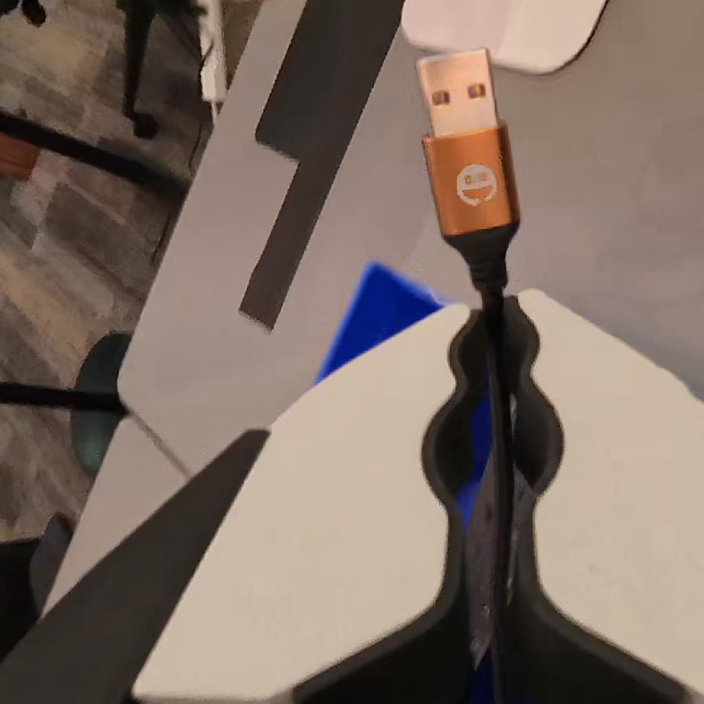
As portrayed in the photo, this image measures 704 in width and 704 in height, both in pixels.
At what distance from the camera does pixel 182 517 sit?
8.6cm

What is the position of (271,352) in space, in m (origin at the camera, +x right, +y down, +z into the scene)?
(-0.055, 0.000, 0.588)

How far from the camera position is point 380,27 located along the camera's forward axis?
1.807ft

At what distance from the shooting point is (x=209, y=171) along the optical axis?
687 mm

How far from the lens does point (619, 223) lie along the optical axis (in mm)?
383

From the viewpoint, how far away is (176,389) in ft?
2.211

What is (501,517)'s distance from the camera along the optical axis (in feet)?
0.428

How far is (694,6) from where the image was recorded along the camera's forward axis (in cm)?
36.9

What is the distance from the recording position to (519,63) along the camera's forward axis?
0.446m

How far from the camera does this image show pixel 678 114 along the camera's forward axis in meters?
0.367
